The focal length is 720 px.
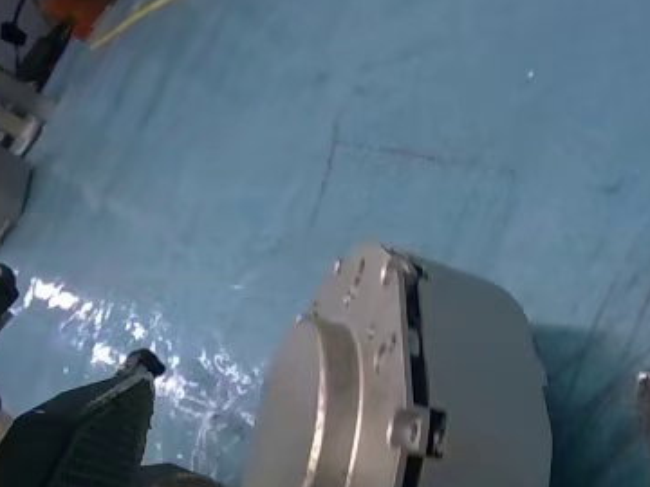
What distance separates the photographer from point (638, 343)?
154 mm

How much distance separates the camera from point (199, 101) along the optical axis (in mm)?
480

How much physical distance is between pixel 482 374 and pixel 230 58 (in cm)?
38.3

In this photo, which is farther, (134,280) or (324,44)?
(134,280)

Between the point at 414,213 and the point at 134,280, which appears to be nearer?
the point at 414,213

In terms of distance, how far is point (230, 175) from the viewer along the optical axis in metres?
0.375

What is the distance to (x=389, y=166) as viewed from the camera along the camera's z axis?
26.4cm

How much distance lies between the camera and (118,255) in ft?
1.511

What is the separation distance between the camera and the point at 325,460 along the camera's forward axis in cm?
12.0

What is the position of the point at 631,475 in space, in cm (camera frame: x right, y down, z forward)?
(6.2, 4.7, 14.0)

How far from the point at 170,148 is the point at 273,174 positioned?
16.5 cm

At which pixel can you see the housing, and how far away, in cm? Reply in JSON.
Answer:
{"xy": [475, 477], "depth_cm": 11.5}

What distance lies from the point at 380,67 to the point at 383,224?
0.290 feet

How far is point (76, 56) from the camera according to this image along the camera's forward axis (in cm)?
102.4

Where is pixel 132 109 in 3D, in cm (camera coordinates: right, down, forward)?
(-16.4, -11.4, 61.7)

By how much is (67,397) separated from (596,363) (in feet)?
0.390

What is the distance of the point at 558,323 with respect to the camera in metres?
0.173

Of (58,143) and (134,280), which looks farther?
(58,143)
